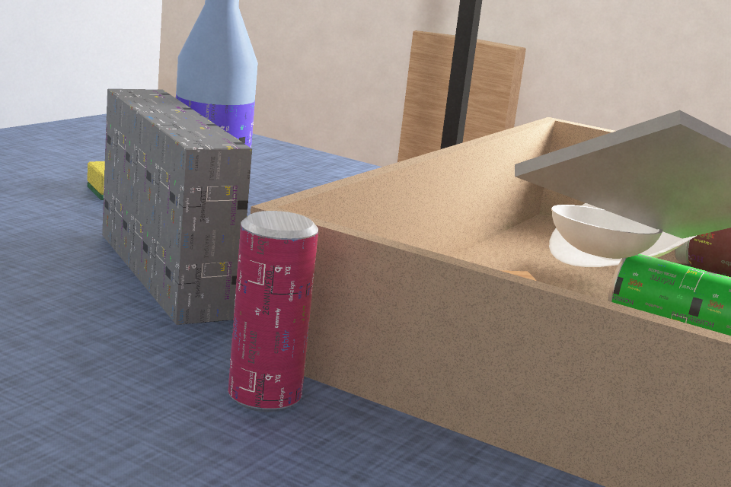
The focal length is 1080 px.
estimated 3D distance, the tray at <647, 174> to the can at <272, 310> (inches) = 12.5
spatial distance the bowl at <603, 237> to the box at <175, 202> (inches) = 14.3
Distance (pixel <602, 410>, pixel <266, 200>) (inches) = 25.5
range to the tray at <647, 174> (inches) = 33.0
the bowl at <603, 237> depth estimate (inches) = 36.6
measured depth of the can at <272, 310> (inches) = 28.8
